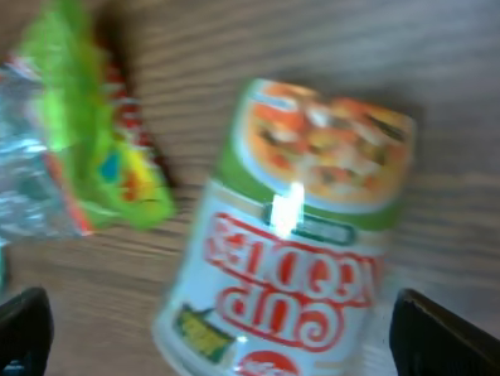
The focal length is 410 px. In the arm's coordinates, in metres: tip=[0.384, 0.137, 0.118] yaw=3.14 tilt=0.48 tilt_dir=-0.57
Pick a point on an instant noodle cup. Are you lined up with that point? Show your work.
Instant noodle cup: pixel (263, 316)
Spot straight below the gripper: (273, 246)
Offset right in the image ≈ -0.002 m
Offset up in the image ≈ -0.023 m
Image right, in the arm's axes = (cos(yaw), sin(yaw)) = (cos(3.14), sin(3.14)) = (-1.000, 0.002)
Image up, in the arm's axes = (-sin(yaw), cos(yaw)) = (-0.002, -1.000)
Move = offset right × image right + offset up × image up = -0.002 × (-1.000, 0.002) + (-0.023) × (-0.002, -1.000) = (0.002, 0.023) m
Goal = tip + move = (0.384, 0.137) + (0.002, 0.023) = (0.386, 0.160) m
Length of the move = √(0.002² + 0.023²) = 0.023 m
Lined up (within 0.02 m)? 0.023 ≥ 0.02, so no
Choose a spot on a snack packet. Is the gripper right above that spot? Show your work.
Snack packet: pixel (101, 136)
Spot straight below the gripper: (273, 246)
Offset right in the image ≈ -0.114 m
Offset up in the image ≈ 0.025 m
Image right, in the arm's axes = (cos(yaw), sin(yaw)) = (cos(3.14), sin(3.14)) = (-1.000, 0.002)
Image up, in the arm's axes = (-sin(yaw), cos(yaw)) = (-0.002, -1.000)
Move = offset right × image right + offset up × image up = -0.114 × (-1.000, 0.002) + 0.025 × (-0.002, -1.000) = (0.114, -0.025) m
Goal = tip + move = (0.384, 0.137) + (0.114, -0.025) = (0.498, 0.112) m
Length of the move = √(0.114² + (-0.025)²) = 0.117 m
Lined up (within 0.02 m)? 0.117 ≥ 0.02, so no
